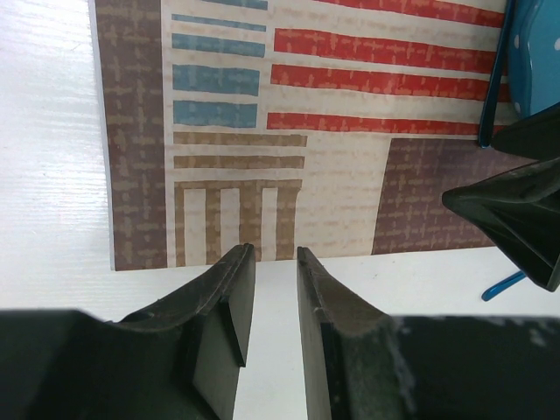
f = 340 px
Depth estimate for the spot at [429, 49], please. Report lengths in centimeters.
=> The spot at [429, 49] sits about 20.8 centimeters away.
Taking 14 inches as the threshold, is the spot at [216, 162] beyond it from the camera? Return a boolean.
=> false
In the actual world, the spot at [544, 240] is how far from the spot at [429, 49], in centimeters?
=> Approximately 12.7 centimeters.
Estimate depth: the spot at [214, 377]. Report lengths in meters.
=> Close to 0.080 meters.
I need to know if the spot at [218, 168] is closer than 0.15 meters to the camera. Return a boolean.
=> false
